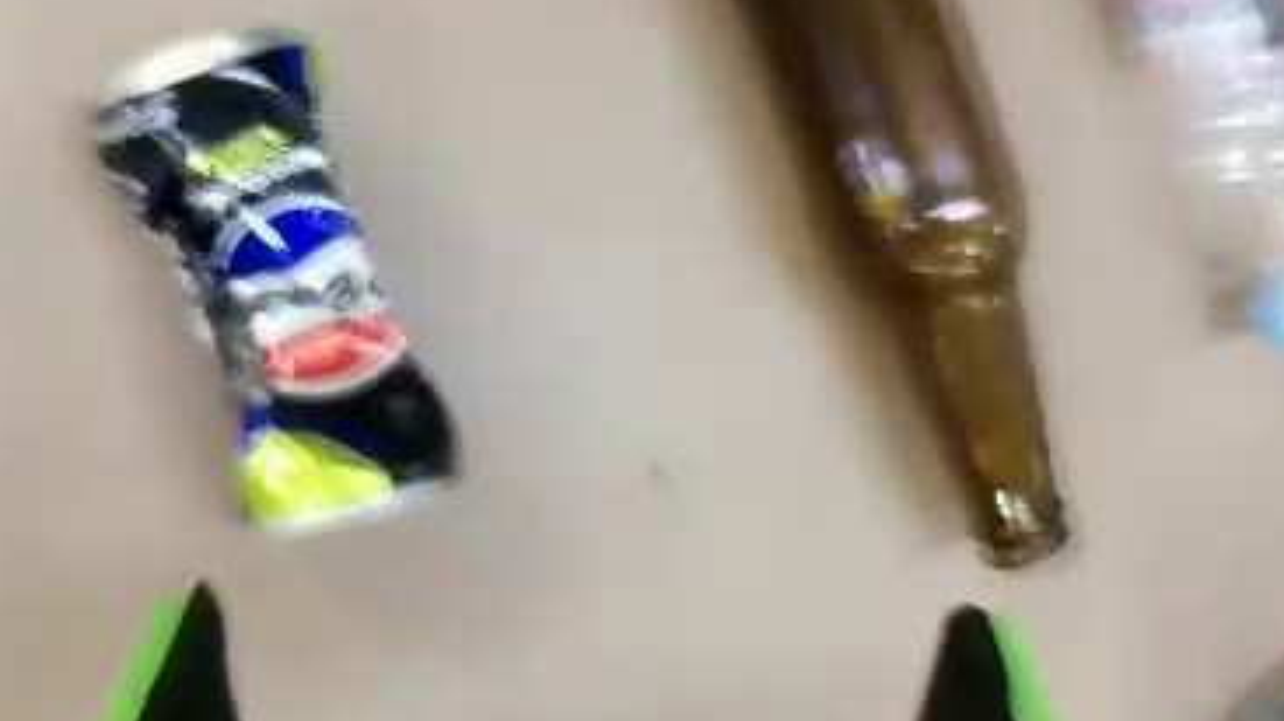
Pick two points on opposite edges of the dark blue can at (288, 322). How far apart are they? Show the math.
True size ≈ 11.5 cm
Edge pixels: (179, 39), (362, 513)
Apparent size = √((362 - 179)² + (513 - 39)²) = 508 px
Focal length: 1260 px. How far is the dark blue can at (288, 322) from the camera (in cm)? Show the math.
Depth = focal length · true size / apparent size = 1260 · 11.5 / 508 = 28.5 cm
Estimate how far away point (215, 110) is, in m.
0.273
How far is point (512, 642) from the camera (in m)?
0.314
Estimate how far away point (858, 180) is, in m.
0.316
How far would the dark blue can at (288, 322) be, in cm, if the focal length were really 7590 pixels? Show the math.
Depth = focal length · true size / apparent size = 7590 · 11.5 / 508 = 171.8 cm
